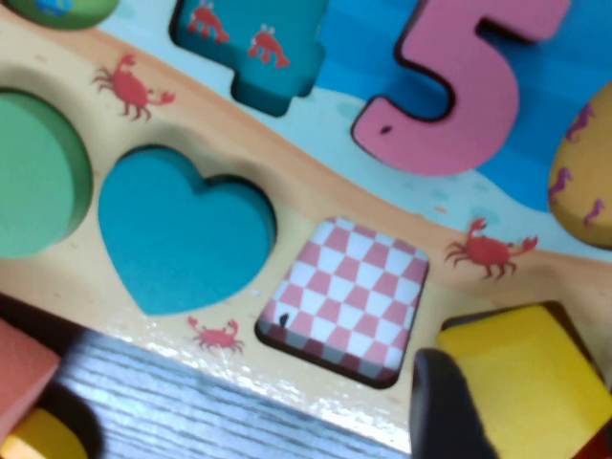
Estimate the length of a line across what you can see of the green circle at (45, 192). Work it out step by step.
Actual span ≈ 2.3 cm
Edge pixels: (45, 104), (45, 248)
Apparent span = 248 − 104 = 144 px
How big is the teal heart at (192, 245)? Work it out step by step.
Actual span ≈ 2.8 cm
Edge pixels: (98, 205), (256, 273)
Apparent span = √((256 − 98)² + (273 − 205)²) = 172 px
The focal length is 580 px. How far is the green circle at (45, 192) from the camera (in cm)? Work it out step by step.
Distance = focal length × actual span / apparent span = 580 × 2.3 / 144 = 9.3 cm
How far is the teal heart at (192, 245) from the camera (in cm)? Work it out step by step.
Distance = focal length × actual span / apparent span = 580 × 2.8 / 172 = 9.4 cm
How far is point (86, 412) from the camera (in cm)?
11.9
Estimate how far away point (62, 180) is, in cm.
9.3
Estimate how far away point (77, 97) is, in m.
0.094
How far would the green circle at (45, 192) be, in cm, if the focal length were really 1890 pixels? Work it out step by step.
Distance = focal length × actual span / apparent span = 1890 × 2.3 / 144 = 30.2 cm
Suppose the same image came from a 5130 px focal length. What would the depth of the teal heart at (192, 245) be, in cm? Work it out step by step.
Distance = focal length × actual span / apparent span = 5130 × 2.8 / 172 = 83.5 cm
